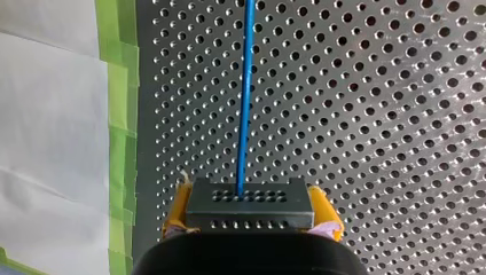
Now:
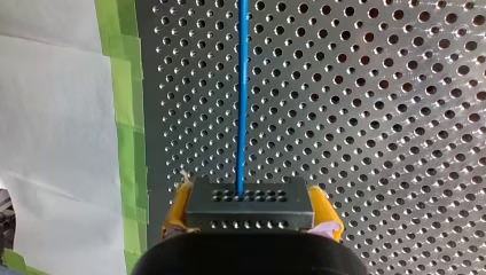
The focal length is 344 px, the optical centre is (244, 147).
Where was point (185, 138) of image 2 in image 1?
[176, 146]
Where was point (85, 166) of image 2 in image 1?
[74, 165]
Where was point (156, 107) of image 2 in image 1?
[150, 114]
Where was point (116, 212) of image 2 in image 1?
[102, 212]
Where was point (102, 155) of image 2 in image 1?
[93, 156]
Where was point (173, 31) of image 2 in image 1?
[172, 44]
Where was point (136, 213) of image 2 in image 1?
[123, 214]
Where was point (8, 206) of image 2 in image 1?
out of view
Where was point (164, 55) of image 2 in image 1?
[161, 66]
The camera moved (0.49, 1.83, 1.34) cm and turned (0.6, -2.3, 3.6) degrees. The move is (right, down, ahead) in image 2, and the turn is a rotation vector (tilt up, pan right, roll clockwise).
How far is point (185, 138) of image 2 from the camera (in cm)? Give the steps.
In image 1: (176, 146)
Lens distortion: small
Without the rotation = (176, 146) rotated by (-0.6, 2.3, -3.6) degrees = (190, 153)
Shift in y = 153 − 138 = 15 px
Pixels from centre = 153 − 147 = 6 px
Depth = (focal length × move down − pixels from centre × move ahead) ÷ shift = (344 × 1.83 − 6 × 1.34) ÷ 15 = (629.52 − 8.04) ÷ 15 = 621.48 ÷ 15 = 41.4 cm
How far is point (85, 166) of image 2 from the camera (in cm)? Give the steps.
In image 1: (74, 165)
Lens distortion: small
Without the rotation = (74, 165) rotated by (-0.6, 2.3, -3.6) degrees = (92, 178)
Shift in y = 178 − 166 = 12 px
Pixels from centre = 178 − 147 = 31 px
Depth = (focal length × move down − pixels from centre × move ahead) ÷ shift = (344 × 1.83 − 31 × 1.34) ÷ 12 = (629.52 − 41.54) ÷ 12 = 587.98 ÷ 12 = 49.0 cm
